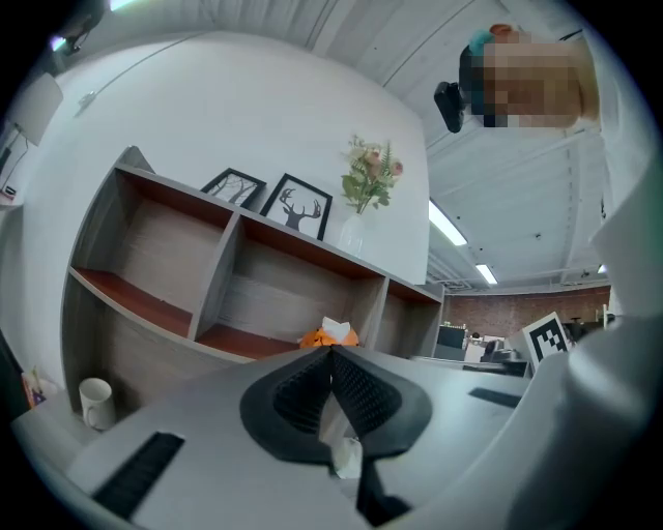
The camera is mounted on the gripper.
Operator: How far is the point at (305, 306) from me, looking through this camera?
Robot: Approximately 38.0cm.
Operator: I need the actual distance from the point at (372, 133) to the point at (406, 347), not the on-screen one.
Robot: The distance is about 94.7cm.
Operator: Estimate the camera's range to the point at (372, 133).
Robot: I'd estimate 62.0cm.
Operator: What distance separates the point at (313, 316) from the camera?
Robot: Close to 38.5cm.
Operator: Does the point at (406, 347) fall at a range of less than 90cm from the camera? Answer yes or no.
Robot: Yes.
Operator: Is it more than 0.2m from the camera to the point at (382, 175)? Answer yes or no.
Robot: Yes.
